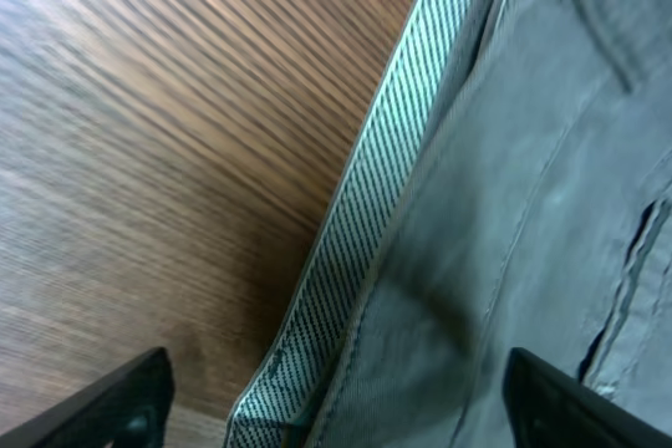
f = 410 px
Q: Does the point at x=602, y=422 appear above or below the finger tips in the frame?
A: Below
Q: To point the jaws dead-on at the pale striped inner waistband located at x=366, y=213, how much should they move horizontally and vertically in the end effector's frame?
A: Right 0.8 cm; up 2.1 cm
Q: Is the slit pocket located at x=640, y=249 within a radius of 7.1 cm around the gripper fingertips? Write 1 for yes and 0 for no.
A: 0
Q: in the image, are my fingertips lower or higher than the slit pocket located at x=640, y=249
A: Lower
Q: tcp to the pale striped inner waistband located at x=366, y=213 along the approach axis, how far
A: 4.2 cm
